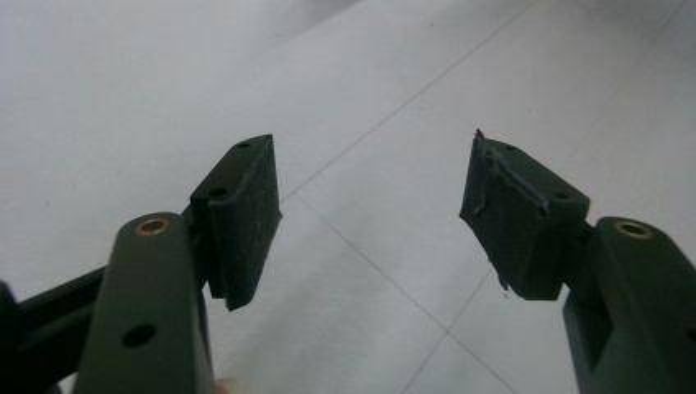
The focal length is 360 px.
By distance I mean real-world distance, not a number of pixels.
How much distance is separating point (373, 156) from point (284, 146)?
4.7 cm

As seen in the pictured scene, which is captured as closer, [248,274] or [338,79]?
[248,274]

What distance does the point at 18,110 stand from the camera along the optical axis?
0.18 meters

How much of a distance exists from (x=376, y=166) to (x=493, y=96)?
0.10m

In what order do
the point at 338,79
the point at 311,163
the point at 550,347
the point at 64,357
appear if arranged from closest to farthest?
the point at 64,357 → the point at 550,347 → the point at 311,163 → the point at 338,79

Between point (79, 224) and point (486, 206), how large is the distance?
16.4 cm

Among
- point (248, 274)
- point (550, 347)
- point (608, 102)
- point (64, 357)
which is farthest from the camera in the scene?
point (608, 102)

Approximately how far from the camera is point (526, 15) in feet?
0.93

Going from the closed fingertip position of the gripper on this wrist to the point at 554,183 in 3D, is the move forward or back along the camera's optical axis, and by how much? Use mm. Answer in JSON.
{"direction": "back", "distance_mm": 25}

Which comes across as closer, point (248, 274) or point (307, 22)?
point (248, 274)

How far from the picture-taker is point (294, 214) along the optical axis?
0.17 m

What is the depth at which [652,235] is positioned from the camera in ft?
0.24

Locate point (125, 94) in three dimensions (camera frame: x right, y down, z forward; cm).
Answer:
(-12.1, -5.6, 19.3)

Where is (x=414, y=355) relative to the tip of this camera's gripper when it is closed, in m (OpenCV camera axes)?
(0.022, 0.068, 0.034)

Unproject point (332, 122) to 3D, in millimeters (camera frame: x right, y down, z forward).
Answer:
(-9, -42, 200)

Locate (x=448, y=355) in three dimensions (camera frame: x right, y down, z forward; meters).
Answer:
(0.041, 0.064, 0.143)

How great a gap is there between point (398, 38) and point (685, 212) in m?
0.20

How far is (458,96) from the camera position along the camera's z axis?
224 millimetres

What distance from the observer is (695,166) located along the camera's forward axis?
0.22 meters

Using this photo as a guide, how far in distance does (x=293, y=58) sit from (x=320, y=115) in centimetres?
5.1

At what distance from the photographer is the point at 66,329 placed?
0.06 meters

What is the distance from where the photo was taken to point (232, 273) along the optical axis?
83 mm

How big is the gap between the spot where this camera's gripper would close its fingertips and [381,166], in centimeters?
8.3

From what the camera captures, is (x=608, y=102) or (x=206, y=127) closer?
(x=206, y=127)

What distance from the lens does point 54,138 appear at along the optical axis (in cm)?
17.3

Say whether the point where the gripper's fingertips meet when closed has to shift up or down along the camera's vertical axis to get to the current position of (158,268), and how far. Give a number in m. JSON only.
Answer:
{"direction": "down", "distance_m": 0.018}
